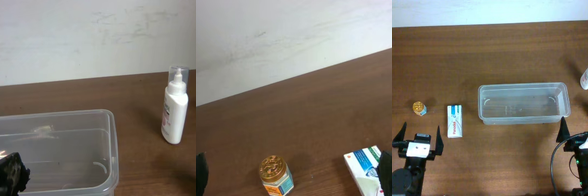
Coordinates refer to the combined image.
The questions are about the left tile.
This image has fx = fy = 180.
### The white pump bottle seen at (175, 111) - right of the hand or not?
Yes

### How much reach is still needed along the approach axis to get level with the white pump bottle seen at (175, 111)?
7.1in

